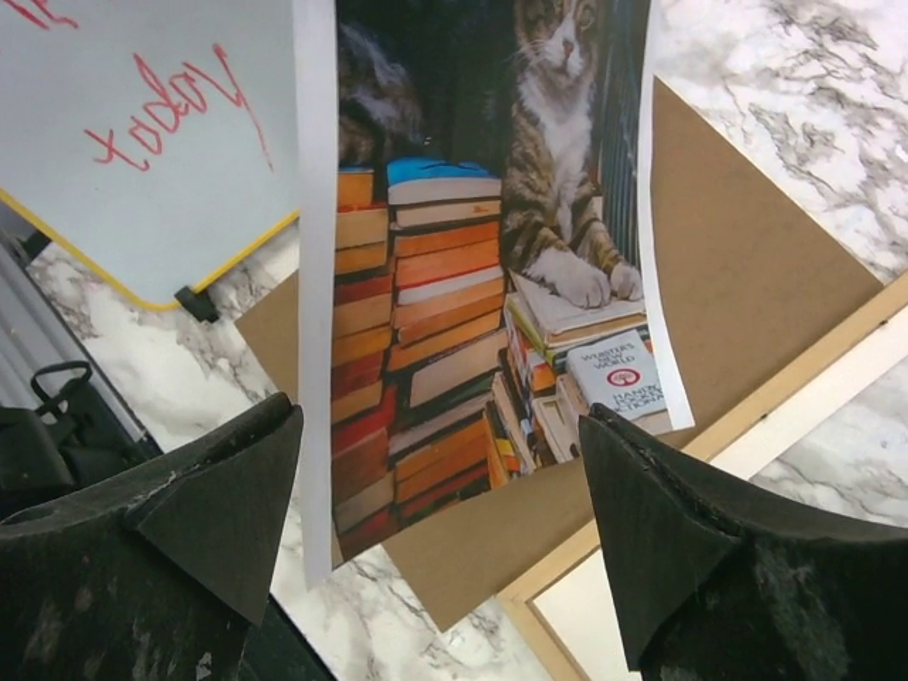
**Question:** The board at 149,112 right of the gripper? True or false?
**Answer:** False

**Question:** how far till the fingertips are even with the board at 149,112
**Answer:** About 0.293 m along the axis.

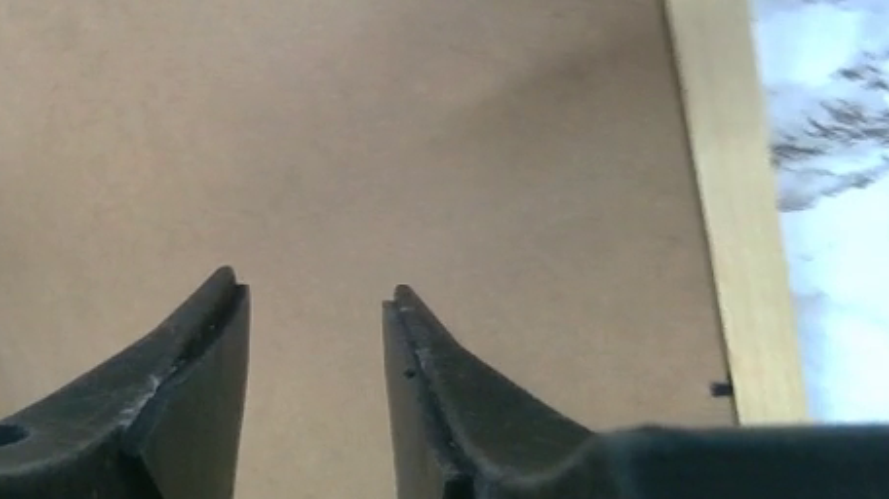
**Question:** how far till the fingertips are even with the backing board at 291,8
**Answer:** About 0.099 m along the axis.

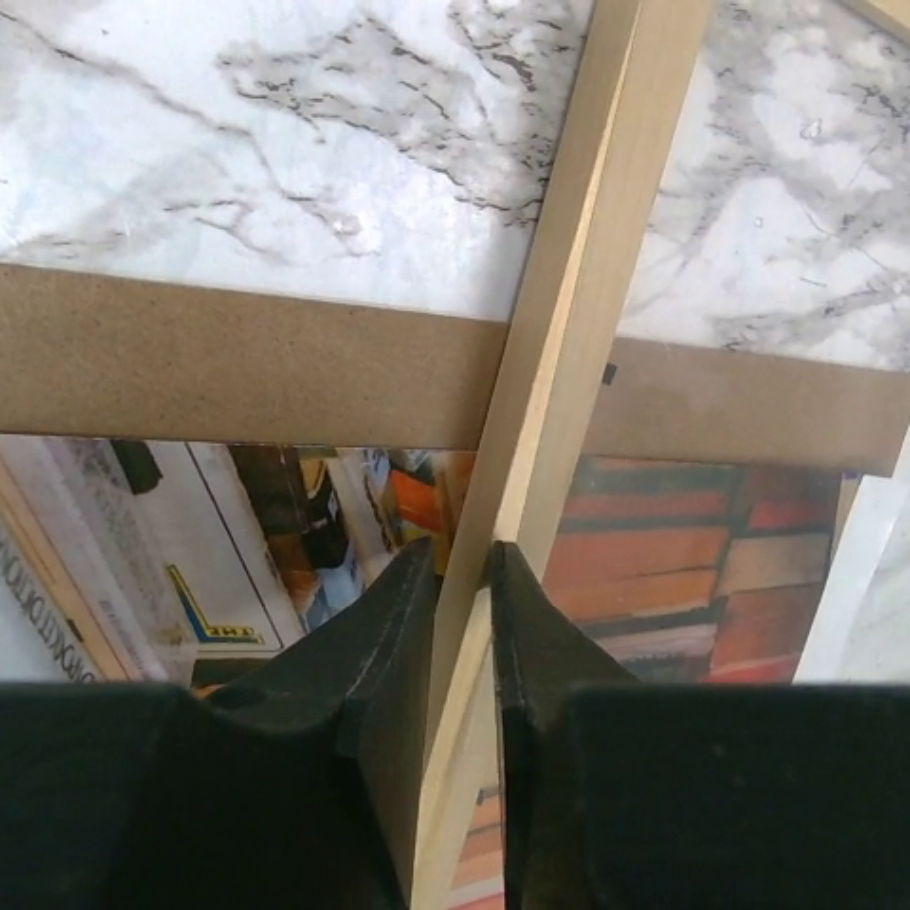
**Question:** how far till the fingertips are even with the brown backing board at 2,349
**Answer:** About 0.008 m along the axis.

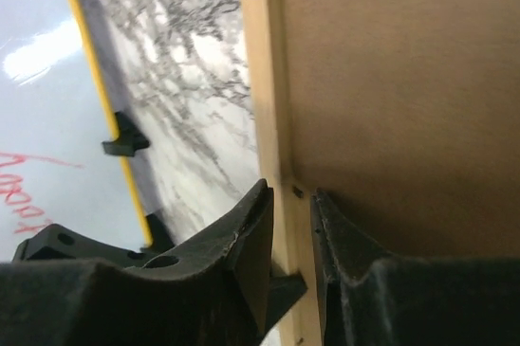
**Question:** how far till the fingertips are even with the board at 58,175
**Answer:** About 0.137 m along the axis.

